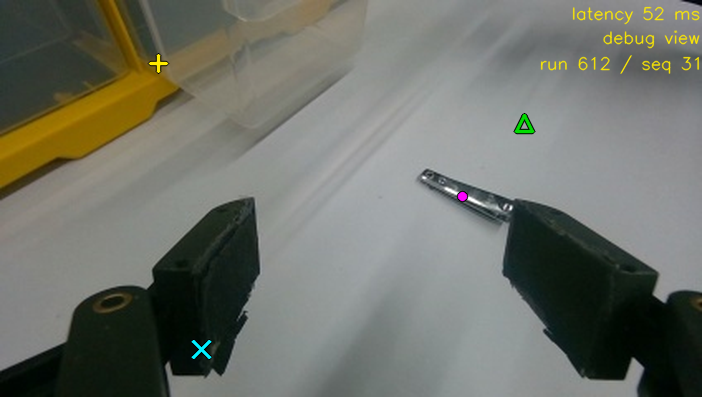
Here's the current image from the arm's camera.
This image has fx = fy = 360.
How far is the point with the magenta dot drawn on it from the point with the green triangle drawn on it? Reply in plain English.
Close to 9.7 cm.
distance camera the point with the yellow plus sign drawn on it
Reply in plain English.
The depth is 21.7 cm.
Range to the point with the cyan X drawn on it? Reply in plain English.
6.8 cm.
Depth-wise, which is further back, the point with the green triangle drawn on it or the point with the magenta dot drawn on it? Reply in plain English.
The point with the green triangle drawn on it, by depth.
